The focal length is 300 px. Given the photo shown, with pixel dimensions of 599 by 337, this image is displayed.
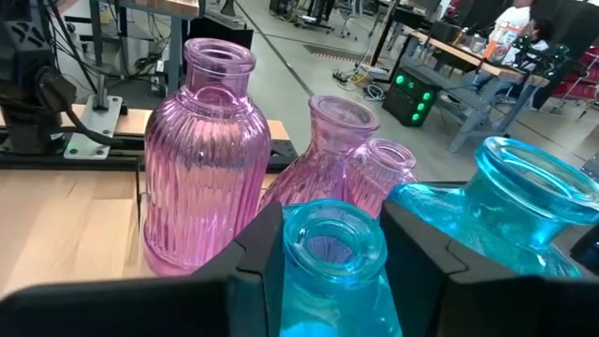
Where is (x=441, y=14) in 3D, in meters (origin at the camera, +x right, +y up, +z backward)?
(1.602, 1.699, -3.359)

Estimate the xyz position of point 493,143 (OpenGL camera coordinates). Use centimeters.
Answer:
(7.5, 0.9, -11.5)

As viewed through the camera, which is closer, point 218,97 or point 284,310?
point 284,310

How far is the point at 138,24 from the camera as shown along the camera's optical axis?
2.997 metres

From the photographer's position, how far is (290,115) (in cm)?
262.9

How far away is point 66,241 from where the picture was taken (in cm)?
33.1

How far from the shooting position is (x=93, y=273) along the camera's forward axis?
31.0cm

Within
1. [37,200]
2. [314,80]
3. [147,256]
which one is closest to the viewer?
[147,256]

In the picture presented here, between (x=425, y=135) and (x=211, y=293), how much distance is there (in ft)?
11.027

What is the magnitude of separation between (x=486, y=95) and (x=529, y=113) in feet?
8.297

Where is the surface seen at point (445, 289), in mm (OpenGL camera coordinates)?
(30, -25, -61)

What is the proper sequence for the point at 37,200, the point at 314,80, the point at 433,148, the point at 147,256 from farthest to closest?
the point at 314,80 > the point at 433,148 > the point at 37,200 > the point at 147,256

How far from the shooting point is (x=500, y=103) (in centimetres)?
318.7

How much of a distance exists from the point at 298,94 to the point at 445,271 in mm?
3134

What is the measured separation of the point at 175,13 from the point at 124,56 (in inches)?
42.45

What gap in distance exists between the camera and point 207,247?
168 millimetres

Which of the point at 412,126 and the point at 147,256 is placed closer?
the point at 147,256

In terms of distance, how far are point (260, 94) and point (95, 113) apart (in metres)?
2.434

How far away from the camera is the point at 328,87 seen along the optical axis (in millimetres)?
3500

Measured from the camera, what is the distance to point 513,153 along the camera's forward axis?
0.116m

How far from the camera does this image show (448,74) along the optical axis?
3359 mm

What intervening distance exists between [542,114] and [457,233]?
6.101 m

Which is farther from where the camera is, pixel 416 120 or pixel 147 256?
pixel 416 120
